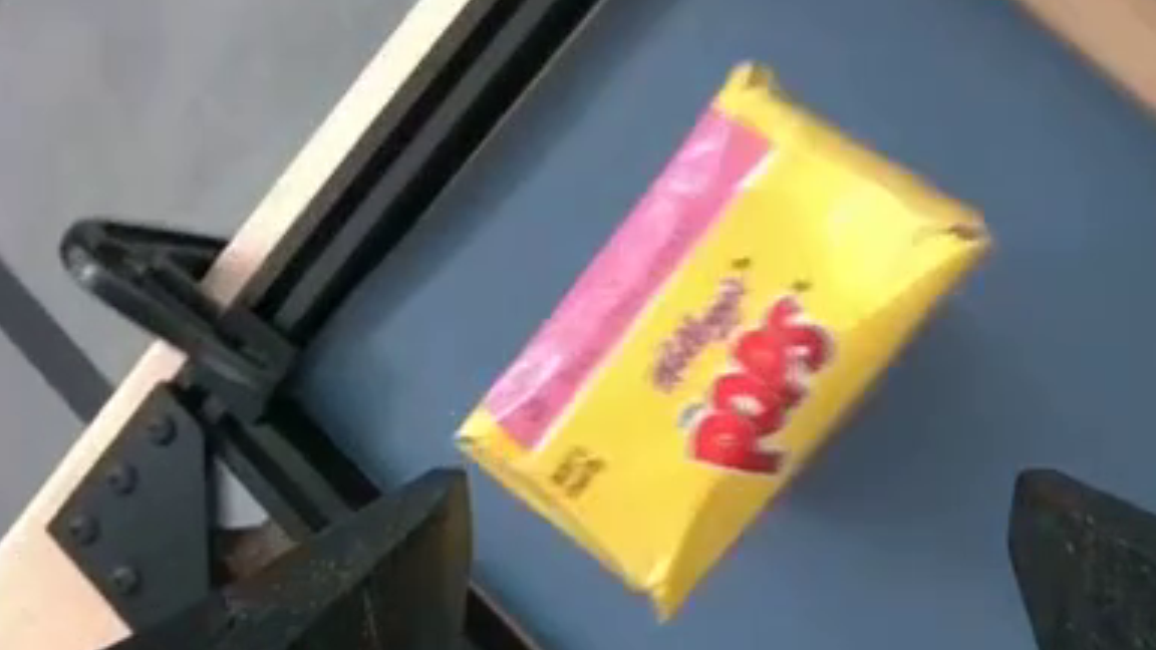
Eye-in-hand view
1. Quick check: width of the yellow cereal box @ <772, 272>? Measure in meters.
0.039 meters
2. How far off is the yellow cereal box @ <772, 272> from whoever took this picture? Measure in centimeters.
12.6 centimeters
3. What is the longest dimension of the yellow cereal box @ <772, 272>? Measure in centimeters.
6.5 centimeters
